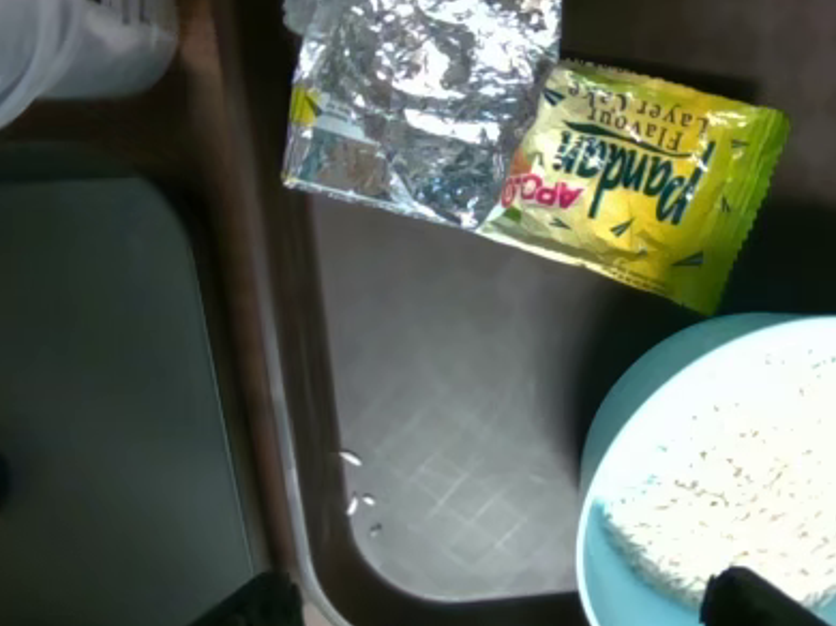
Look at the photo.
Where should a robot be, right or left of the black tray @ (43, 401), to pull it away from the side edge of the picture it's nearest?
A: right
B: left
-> A: right
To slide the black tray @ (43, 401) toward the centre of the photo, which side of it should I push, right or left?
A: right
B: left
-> B: left
